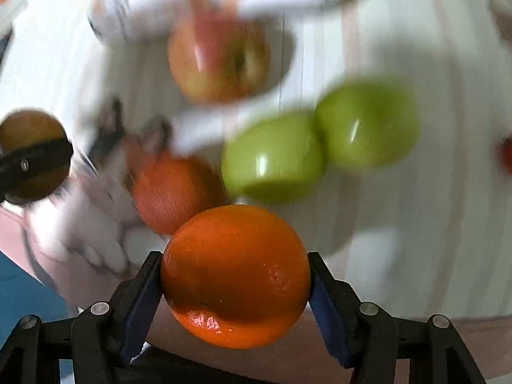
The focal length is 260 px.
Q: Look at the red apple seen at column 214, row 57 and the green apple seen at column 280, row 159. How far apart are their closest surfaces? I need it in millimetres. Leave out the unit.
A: 27
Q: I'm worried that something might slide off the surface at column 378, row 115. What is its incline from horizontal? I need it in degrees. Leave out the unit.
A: 5
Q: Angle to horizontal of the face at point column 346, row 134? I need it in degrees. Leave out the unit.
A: 27
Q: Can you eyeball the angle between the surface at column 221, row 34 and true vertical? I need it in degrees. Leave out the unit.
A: 38
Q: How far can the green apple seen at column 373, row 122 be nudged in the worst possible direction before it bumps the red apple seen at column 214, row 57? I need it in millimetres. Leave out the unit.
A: 41
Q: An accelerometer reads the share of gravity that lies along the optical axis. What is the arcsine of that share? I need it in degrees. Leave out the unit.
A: 75
